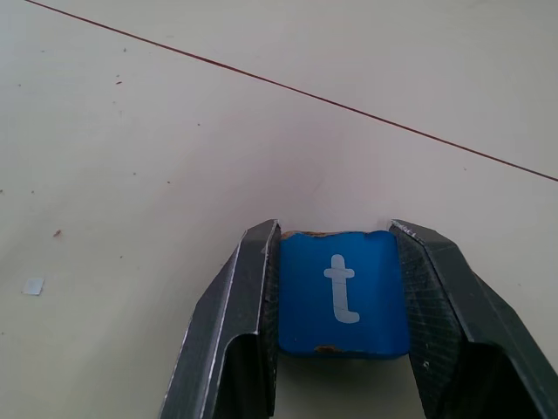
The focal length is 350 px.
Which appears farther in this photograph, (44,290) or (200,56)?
(200,56)

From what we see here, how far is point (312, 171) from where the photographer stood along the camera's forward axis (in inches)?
4.91

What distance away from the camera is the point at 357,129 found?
136mm

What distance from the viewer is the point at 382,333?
0.280 ft

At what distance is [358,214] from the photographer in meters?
0.117

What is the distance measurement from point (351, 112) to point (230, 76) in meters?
0.055

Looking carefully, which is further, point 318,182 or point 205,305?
point 318,182

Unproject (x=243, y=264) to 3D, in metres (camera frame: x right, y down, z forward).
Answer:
(-0.007, 0.012, 0.074)

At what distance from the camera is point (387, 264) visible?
0.313ft

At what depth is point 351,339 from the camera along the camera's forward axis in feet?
0.279

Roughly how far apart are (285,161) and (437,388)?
0.084 m

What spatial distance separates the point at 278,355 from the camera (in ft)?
0.312

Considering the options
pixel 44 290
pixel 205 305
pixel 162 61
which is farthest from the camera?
pixel 162 61

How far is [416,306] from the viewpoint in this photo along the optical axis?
79mm

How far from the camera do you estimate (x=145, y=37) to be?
160 millimetres

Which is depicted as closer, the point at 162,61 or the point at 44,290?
the point at 44,290

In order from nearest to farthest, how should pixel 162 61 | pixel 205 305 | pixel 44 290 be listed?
pixel 205 305 < pixel 44 290 < pixel 162 61

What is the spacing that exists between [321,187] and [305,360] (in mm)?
57

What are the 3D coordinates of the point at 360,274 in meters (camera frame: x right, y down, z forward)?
(0.024, 0.018, 0.095)

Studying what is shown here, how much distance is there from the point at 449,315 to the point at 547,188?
0.327 ft

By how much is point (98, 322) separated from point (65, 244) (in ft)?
0.091

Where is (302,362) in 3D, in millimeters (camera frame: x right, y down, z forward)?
(8, 43, 95)
